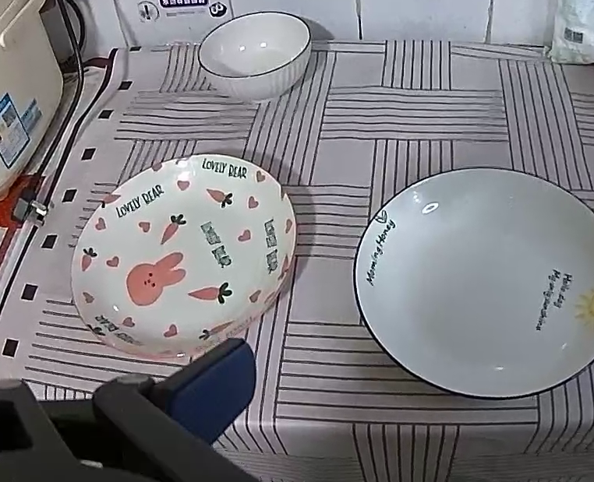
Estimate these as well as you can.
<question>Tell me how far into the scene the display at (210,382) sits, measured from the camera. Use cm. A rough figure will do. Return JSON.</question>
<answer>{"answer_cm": null}</answer>
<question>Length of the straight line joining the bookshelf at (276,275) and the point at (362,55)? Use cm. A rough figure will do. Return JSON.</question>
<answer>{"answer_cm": null}</answer>
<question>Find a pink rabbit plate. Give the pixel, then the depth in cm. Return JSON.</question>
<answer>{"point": [184, 255], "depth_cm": 49}</answer>
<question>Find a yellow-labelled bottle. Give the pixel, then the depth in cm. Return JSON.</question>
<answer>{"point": null, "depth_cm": null}</answer>
